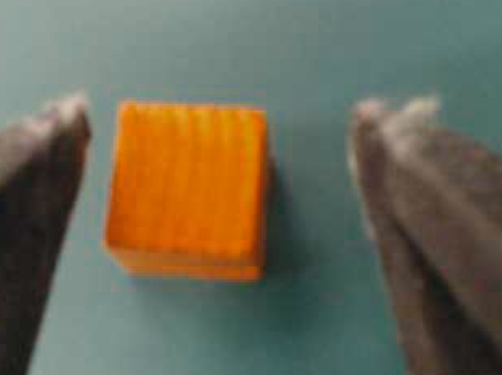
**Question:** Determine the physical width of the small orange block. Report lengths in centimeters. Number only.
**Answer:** 2.1

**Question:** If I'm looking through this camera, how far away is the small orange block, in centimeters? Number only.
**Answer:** 14.1

